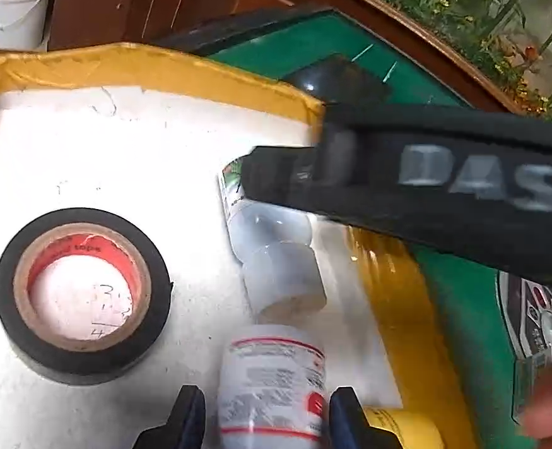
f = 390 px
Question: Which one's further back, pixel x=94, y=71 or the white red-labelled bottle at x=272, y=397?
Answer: Pixel x=94, y=71

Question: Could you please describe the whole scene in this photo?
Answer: Several small items rest on a white surface edged with yellow-brown tape, including a roll of tape, a white container with red markings and a translucent bottle lying down. A dark bar with pale lettering crosses the upper right, and two black gripper tips show at the bottom. Green surfaces and some plants are visible in the background.

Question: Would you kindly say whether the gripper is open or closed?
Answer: The gripper is open, with a gap between its two black tips.

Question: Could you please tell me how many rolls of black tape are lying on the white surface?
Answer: One roll

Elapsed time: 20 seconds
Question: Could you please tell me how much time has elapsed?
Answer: The elapsed time is 20 seconds.

